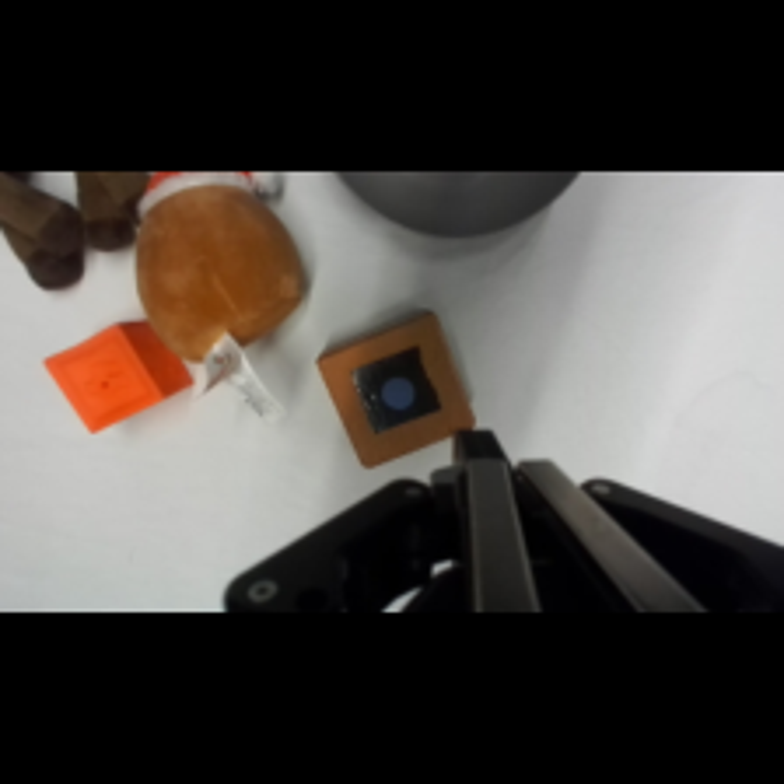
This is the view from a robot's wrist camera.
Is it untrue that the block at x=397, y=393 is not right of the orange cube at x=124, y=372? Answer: Yes.
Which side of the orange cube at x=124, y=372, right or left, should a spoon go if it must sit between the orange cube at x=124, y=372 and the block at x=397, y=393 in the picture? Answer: Right.
